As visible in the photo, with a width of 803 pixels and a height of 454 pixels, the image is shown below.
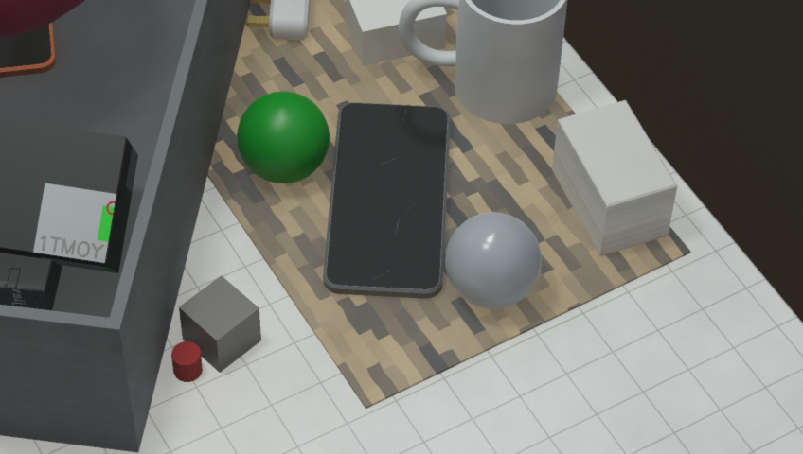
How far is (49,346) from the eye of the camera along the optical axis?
3.588 ft

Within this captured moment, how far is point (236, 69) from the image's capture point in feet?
4.42

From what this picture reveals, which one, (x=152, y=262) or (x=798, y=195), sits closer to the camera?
(x=152, y=262)

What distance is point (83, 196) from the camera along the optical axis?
1174 millimetres

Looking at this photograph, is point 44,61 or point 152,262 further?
point 44,61

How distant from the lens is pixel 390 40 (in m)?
1.34

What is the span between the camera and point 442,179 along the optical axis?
128.2 cm

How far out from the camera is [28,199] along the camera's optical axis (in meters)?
1.17

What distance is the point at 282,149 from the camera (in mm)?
1247

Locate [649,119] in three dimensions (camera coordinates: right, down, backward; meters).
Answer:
(0.241, -0.105, -2.021)

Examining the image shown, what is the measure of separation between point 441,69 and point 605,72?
739mm

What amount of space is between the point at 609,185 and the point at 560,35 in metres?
0.11

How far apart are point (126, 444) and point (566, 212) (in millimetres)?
310

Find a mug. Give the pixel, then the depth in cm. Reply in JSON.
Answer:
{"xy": [498, 54], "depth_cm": 127.2}

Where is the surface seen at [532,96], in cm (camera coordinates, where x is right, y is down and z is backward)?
(8.2, -8.2, -130.6)

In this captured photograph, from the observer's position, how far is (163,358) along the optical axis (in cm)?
120.9

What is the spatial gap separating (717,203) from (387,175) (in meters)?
0.75

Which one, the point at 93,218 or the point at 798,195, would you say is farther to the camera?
the point at 798,195

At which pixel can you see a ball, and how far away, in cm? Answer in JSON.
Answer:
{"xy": [492, 260], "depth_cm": 119.1}
